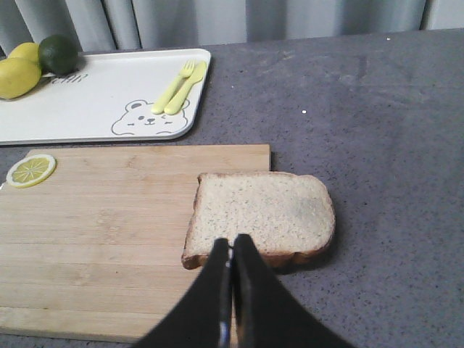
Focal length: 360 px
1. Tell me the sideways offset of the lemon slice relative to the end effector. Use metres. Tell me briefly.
Around 0.251 m left.
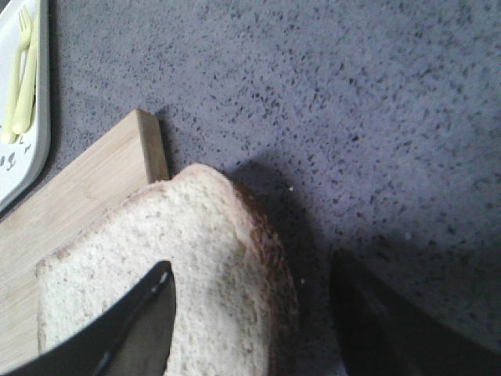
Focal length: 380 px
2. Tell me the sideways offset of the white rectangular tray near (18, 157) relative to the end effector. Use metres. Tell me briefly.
Around 0.209 m left.
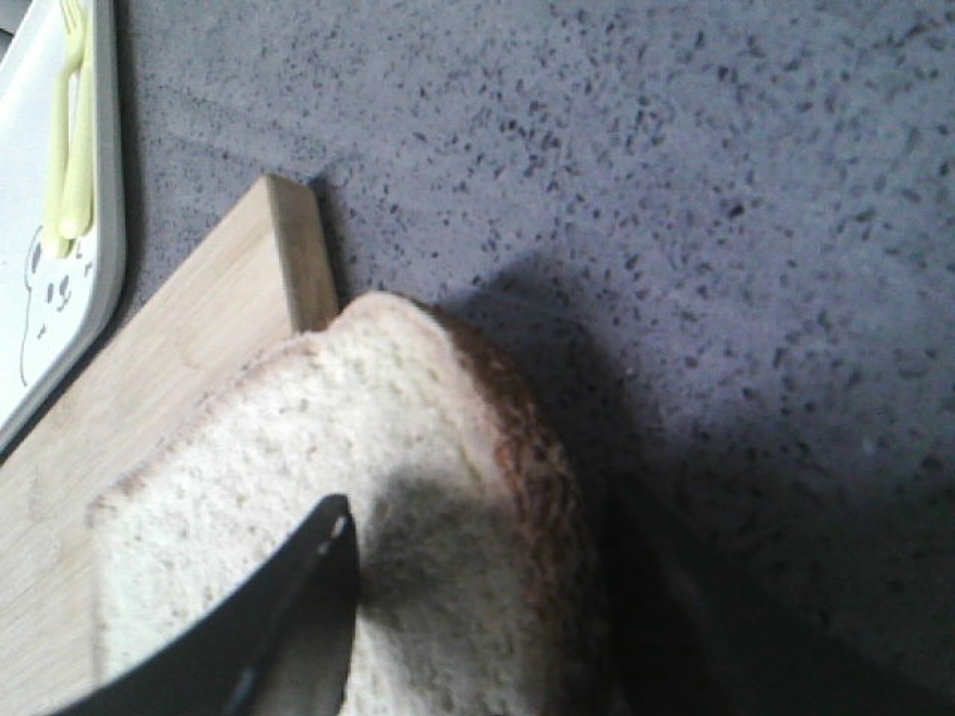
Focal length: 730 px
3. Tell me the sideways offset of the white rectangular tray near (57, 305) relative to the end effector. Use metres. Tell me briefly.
Around 0.201 m left.
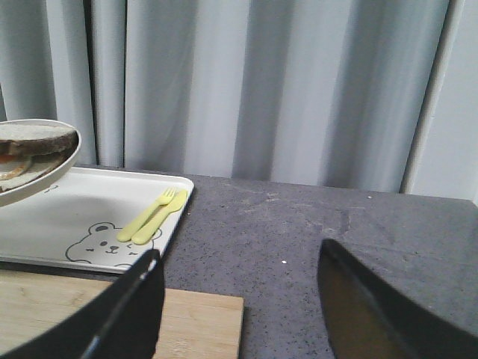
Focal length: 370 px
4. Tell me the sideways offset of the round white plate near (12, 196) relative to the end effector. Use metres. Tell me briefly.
Around 0.232 m left.
